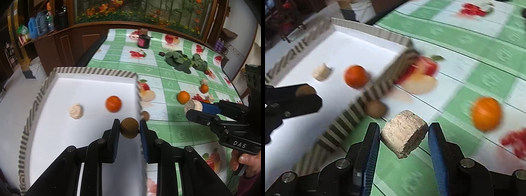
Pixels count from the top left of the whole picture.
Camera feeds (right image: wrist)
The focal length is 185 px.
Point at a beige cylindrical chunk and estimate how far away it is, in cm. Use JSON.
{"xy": [405, 135], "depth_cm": 10.9}
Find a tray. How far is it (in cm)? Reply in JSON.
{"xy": [369, 30], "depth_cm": 30.7}
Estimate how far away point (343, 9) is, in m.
2.201
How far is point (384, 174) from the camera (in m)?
0.172
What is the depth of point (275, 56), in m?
2.458
